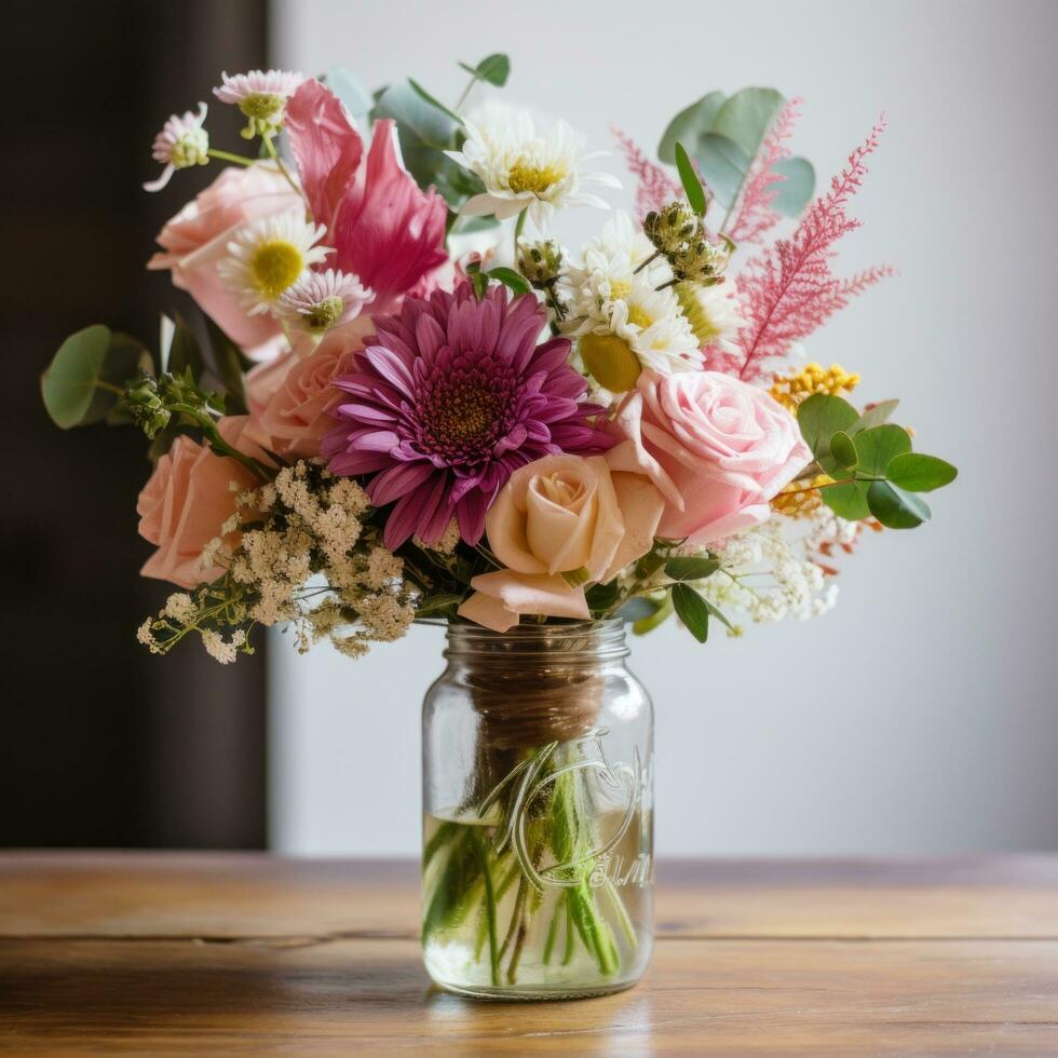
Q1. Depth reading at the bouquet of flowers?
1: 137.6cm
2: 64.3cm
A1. 2: 64.3cm

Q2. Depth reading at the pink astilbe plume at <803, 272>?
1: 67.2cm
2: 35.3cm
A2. 1: 67.2cm

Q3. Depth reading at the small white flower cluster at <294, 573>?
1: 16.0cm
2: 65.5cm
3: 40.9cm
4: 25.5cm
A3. 2: 65.5cm

